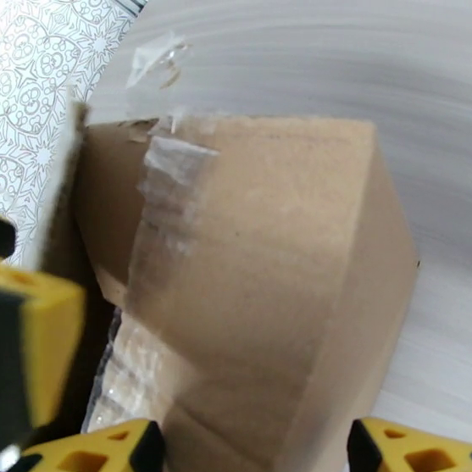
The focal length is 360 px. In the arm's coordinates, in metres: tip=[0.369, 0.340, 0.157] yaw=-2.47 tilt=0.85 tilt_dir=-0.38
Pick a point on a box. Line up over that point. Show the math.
Box: pixel (257, 262)
Spot straight below the gripper: (267, 437)
Gap right in the image ≈ 0.005 m (measured parallel to the ground, though from here the point appears left of the landing spot)
Gap up in the image ≈ 0.045 m
Image right, in the arm's axes = (cos(yaw), sin(yaw)) = (cos(-2.47), sin(-2.47)) = (-0.783, -0.622)
Image up, in the arm's axes = (-sin(yaw), cos(yaw)) = (0.622, -0.783)
Move = gap right · image right + gap up · image up = 0.005 · (-0.783, -0.622) + 0.045 · (0.622, -0.783) = (0.024, -0.038) m
Target = tip + move = (0.369, 0.340) + (0.024, -0.038) = (0.393, 0.302) m
Length of the move = √(0.024² + (-0.038)²) = 0.045 m
Lined up before moving (within 0.02 m)? 0.045 ≥ 0.02, so no
